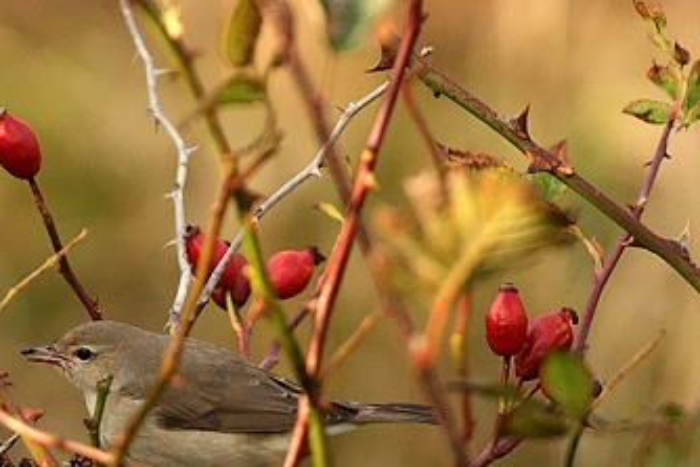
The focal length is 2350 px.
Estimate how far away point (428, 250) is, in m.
0.320
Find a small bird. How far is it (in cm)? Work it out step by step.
Position in the image: (195, 405)
Endpoints: (24, 354), (434, 421)
Span in pixels = sqrt((434 - 24)^2 + (421 - 354)^2) = 415 px
Actual span ≈ 13.3 cm
Distance = focal length * actual span / span in pixels = 2350 * 13.3 / 415 = 75.3 cm
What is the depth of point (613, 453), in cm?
95.3
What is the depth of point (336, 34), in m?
0.328
